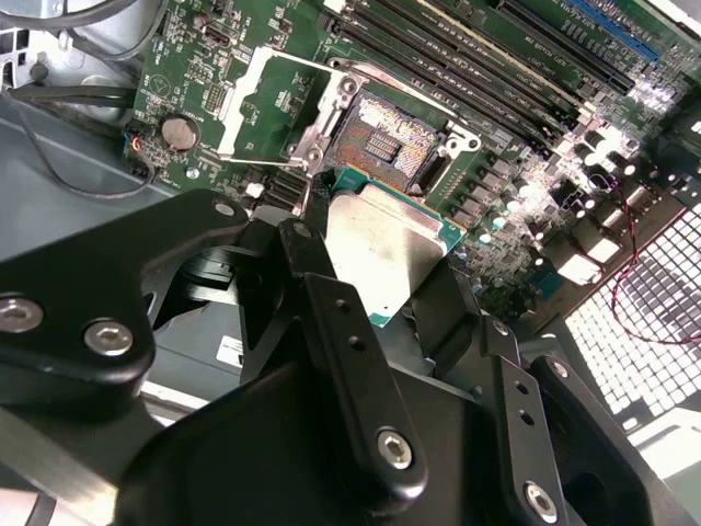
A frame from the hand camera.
Input: Which of the two, pixel column 469, row 324 or pixel column 441, row 58, is further from the camera?
Output: Pixel column 441, row 58.
Input: What's the distance from my viewpoint to pixel column 318, row 403? Use cm.
Output: 7 cm.
Input: Which of these two is further from the camera: pixel column 332, row 269, pixel column 512, row 192?
Output: Pixel column 512, row 192.
